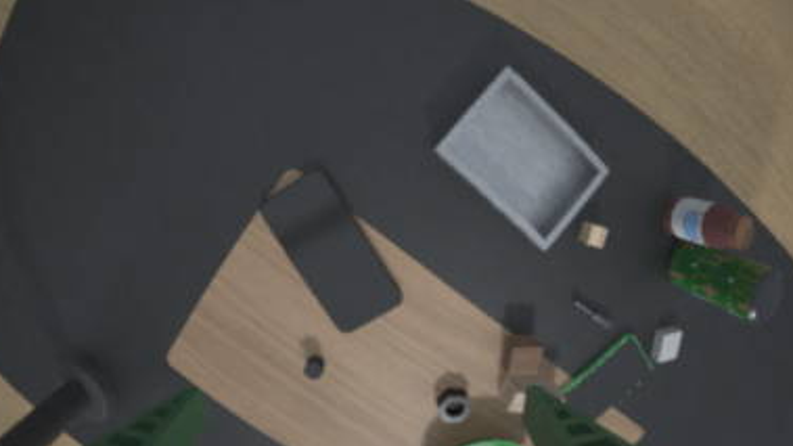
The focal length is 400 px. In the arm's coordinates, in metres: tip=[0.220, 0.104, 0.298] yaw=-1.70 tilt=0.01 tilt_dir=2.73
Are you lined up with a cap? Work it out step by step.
Cap: at (314, 367)
Spot straight below the gripper: (377, 246)
Offset right in the image ≈ -0.062 m
Offset up in the image ≈ -0.114 m
Image right, in the arm's axes = (cos(yaw), sin(yaw)) = (cos(-1.70), sin(-1.70)) = (-0.129, -0.992)
Image up, in the arm's axes = (-sin(yaw), cos(yaw)) = (0.992, -0.129)
Move = offset right · image right + offset up · image up = -0.062 · (-0.129, -0.992) + (-0.114) · (0.992, -0.129) = (-0.105, 0.076) m
New position = tip + move = (0.220, 0.104) + (-0.105, 0.076) = (0.115, 0.180) m
Distance to move = √((-0.105)² + 0.076²) = 0.130 m
Lined up (within 0.02 m)? 0.130 ≥ 0.02, so no
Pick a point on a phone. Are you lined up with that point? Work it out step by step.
Phone: at (331, 252)
Spot straight below the gripper: (377, 246)
Offset right in the image ≈ -0.040 m
Offset up in the image ≈ -0.002 m
Image right, in the arm's axes = (cos(yaw), sin(yaw)) = (cos(-1.70), sin(-1.70)) = (-0.129, -0.992)
Image up, in the arm's axes = (-sin(yaw), cos(yaw)) = (0.992, -0.129)
Move = offset right · image right + offset up · image up = -0.040 · (-0.129, -0.992) + (-0.002) · (0.992, -0.129) = (0.003, 0.040) m
New position = tip + move = (0.220, 0.104) + (0.003, 0.040) = (0.223, 0.144) m
Distance to move = √(0.003² + 0.040²) = 0.040 m
Lined up (within 0.02 m)? 0.040 ≥ 0.02, so no
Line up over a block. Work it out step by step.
Block: at (522, 354)
Spot straight below the gripper: (377, 246)
Offset right in the image ≈ 0.133 m
Offset up in the image ≈ -0.103 m
Image right, in the arm's axes = (cos(yaw), sin(yaw)) = (cos(-1.70), sin(-1.70)) = (-0.129, -0.992)
Image up, in the arm's axes = (-sin(yaw), cos(yaw)) = (0.992, -0.129)
Move = offset right · image right + offset up · image up = 0.133 · (-0.129, -0.992) + (-0.103) · (0.992, -0.129) = (-0.119, -0.119) m
New position = tip + move = (0.220, 0.104) + (-0.119, -0.119) = (0.101, -0.015) m
Distance to move = √((-0.119)² + (-0.119)²) = 0.168 m
Lined up already (within 0.02 m)? 0.168 ≥ 0.02, so no
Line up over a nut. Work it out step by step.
Nut: at (452, 411)
Spot straight below the gripper: (377, 246)
Offset right in the image ≈ 0.075 m
Offset up in the image ≈ -0.178 m
Image right, in the arm's axes = (cos(yaw), sin(yaw)) = (cos(-1.70), sin(-1.70)) = (-0.129, -0.992)
Image up, in the arm's axes = (-sin(yaw), cos(yaw)) = (0.992, -0.129)
Move = offset right · image right + offset up · image up = 0.075 · (-0.129, -0.992) + (-0.178) · (0.992, -0.129) = (-0.186, -0.051) m
New position = tip + move = (0.220, 0.104) + (-0.186, -0.051) = (0.034, 0.053) m
Distance to move = √((-0.186)² + (-0.051)²) = 0.193 m
Lined up already (within 0.02 m)? 0.193 ≥ 0.02, so no
